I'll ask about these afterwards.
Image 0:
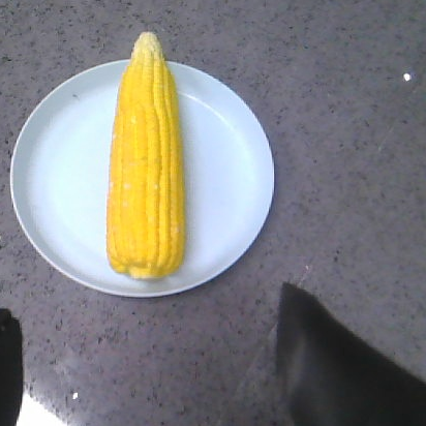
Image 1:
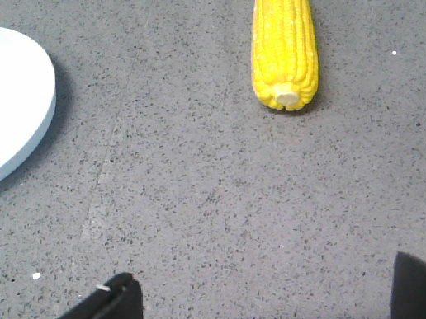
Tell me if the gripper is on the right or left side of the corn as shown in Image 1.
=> left
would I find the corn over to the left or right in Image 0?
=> left
